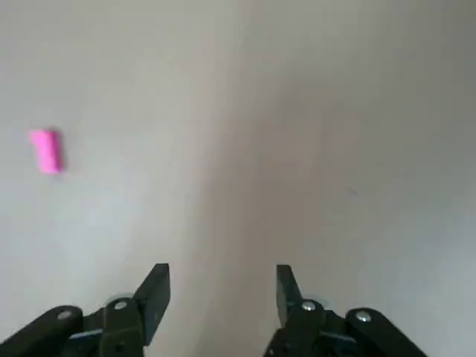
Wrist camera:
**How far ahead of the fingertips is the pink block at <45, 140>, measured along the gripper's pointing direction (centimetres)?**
11.0 centimetres ahead.

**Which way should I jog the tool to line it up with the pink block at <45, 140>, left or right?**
I'm going with left.

